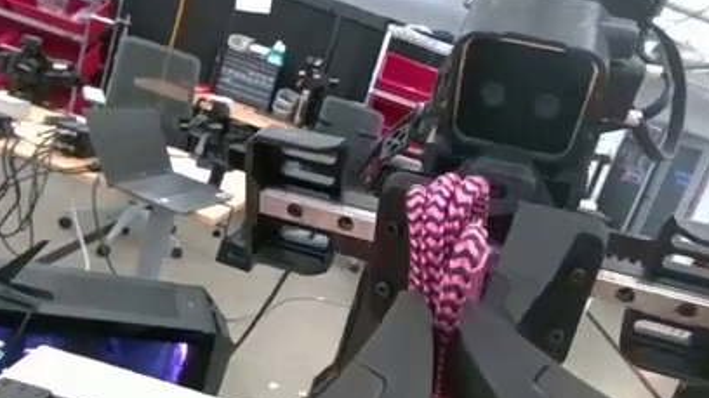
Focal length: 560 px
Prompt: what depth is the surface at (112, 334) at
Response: 122.0 cm

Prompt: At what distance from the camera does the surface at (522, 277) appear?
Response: 16.5 cm

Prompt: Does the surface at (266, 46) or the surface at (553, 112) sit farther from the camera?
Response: the surface at (266, 46)

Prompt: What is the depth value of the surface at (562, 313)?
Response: 17.6 cm

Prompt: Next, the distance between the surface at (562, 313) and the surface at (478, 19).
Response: 10.2 cm

